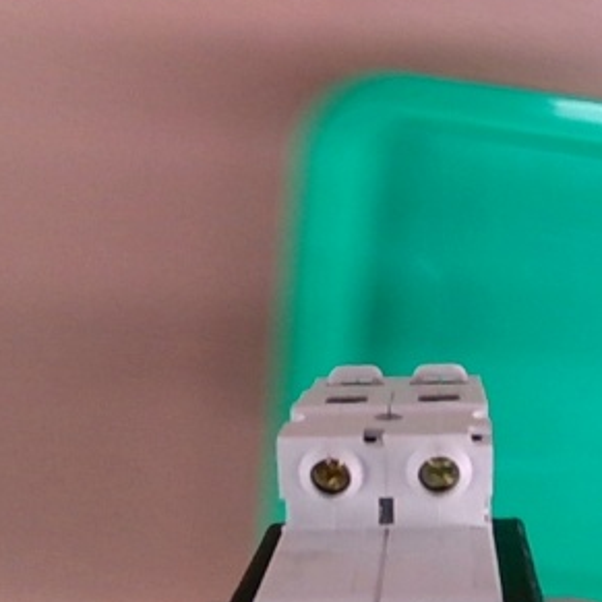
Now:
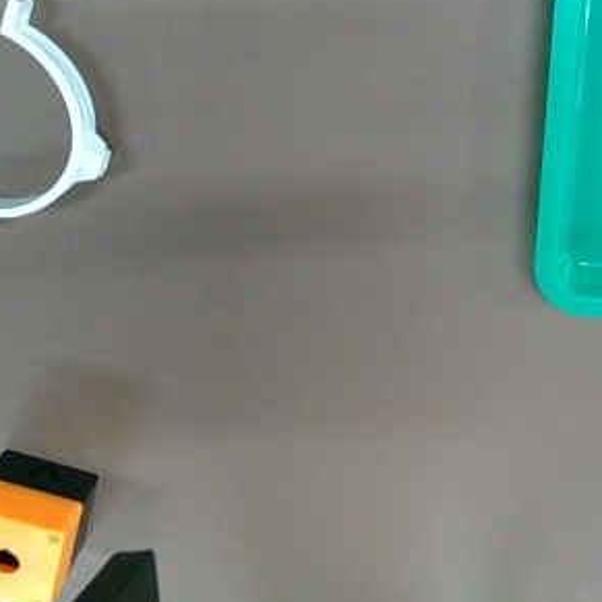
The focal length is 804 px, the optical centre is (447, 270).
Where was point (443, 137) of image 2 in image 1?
[175, 401]
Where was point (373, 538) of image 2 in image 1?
out of view
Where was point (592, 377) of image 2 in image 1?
out of view
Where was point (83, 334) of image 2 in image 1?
out of view
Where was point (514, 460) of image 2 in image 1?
out of view
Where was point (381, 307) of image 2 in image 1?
out of view
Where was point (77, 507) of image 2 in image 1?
out of view
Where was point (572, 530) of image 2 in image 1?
out of view
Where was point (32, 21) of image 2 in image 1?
out of view
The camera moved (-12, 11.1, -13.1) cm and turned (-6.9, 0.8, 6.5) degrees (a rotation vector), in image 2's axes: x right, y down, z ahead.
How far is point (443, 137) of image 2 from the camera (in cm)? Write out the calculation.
Same point in image 1: (175, 401)
Lens distortion: small
With the camera's turn undone = (175, 401) rotated by (6.9, -0.8, -6.5) degrees = (177, 334)
Shift in x = 177 − 443 = -266 px
Pixels from centre = 177 − 447 = -270 px
Depth = (focal length × move right − pixels from centre × move ahead) / shift = (804 × (-12) − (-270) × (-13.1)) / (-266) = (-9648 − 3537) / (-266) = -13185 / (-266) = 49.6 cm
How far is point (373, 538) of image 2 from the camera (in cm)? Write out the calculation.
Same point in image 1: out of view, so can't triangulate
Depth ≈ 62.1 cm
